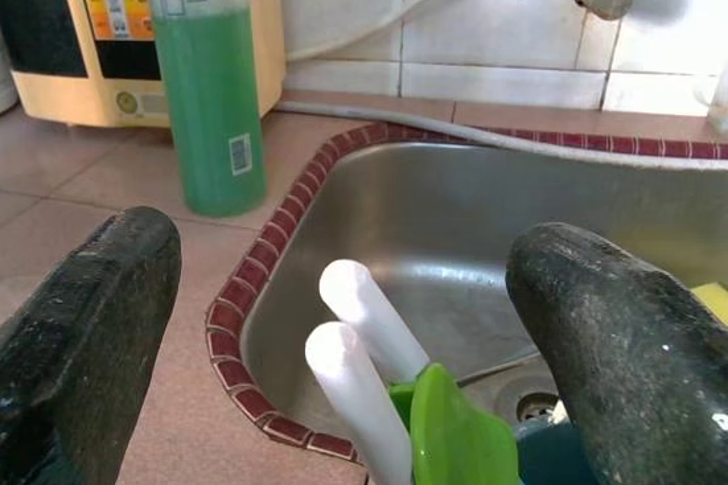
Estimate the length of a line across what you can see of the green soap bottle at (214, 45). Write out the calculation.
Real span ≈ 5.6 cm
Edge pixels: (159, 55), (251, 39)
Span in pixels = √((251 - 159)² + (55 - 39)²) = 93 px
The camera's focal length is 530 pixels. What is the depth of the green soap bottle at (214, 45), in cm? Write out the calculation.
Depth = focal length · real span / span in pixels = 530 · 5.6 / 93 = 31.9 cm
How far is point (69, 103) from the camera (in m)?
0.462
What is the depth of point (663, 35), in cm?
46.3
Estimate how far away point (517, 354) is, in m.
0.455
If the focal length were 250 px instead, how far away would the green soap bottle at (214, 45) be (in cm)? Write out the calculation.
Depth = focal length · real span / span in pixels = 250 · 5.6 / 93 = 15.1 cm
